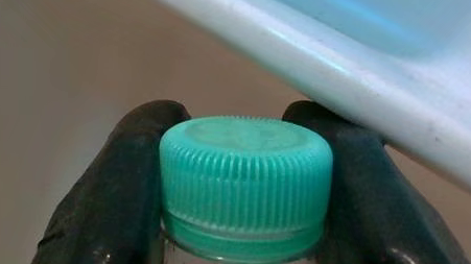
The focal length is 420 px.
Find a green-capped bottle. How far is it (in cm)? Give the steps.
Pixel: (244, 184)
Opposite edges: (161, 190), (330, 190)
Size in pixels = 330 - 161 = 169 px
Real size ~ 2.7 cm
Depth = focal length * real size / size in pixels = 420 * 2.7 / 169 = 6.7 cm
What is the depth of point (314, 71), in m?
0.07
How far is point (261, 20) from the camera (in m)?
0.07
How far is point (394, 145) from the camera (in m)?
0.07
